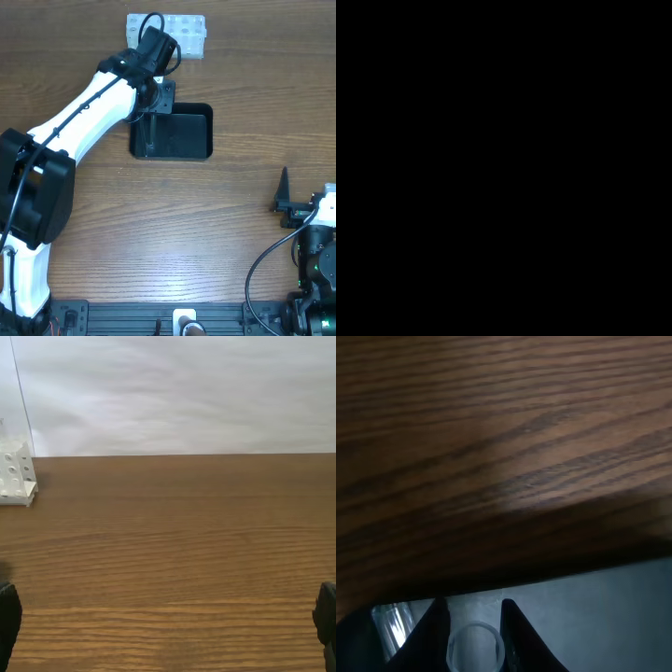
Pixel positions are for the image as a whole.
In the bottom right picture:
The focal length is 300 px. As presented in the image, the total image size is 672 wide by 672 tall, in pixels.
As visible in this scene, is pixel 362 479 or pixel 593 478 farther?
pixel 593 478

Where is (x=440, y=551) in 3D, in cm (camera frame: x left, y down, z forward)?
(3.2, 2.4, 15.0)

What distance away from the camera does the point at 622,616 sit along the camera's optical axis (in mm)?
165

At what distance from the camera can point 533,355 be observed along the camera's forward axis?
0.155 m

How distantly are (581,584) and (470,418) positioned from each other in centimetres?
10.2

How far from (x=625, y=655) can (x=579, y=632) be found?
2.9 centimetres

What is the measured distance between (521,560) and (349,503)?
0.091 metres

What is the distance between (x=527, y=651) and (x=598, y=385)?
141 mm

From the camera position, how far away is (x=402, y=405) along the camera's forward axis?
0.144 meters

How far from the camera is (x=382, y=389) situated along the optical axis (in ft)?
0.465

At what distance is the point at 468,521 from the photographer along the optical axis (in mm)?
152

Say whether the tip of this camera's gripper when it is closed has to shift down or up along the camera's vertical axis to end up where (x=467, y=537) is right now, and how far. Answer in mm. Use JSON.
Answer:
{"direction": "up", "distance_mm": 19}

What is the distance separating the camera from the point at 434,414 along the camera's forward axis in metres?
0.147

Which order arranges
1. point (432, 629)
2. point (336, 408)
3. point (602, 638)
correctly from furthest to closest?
point (602, 638), point (336, 408), point (432, 629)

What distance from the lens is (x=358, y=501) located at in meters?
0.142

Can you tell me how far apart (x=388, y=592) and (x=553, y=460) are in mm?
108

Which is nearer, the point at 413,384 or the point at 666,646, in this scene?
the point at 413,384

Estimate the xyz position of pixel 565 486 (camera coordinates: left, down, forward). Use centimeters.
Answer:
(-3.1, -0.9, 16.1)

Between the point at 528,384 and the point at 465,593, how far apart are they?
10.8 centimetres

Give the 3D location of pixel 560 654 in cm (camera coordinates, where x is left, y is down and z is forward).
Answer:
(-2.9, 7.8, 15.9)

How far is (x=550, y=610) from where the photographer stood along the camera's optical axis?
6.21 inches

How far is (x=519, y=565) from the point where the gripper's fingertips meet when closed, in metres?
0.065

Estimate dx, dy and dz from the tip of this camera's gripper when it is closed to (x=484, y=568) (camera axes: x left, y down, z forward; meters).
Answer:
(0.000, -0.003, 0.059)

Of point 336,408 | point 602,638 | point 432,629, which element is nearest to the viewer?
point 432,629

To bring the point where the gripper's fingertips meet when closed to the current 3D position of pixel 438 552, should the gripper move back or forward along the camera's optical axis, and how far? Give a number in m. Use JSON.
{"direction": "forward", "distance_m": 0.054}

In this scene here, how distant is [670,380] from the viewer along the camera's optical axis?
0.556 ft
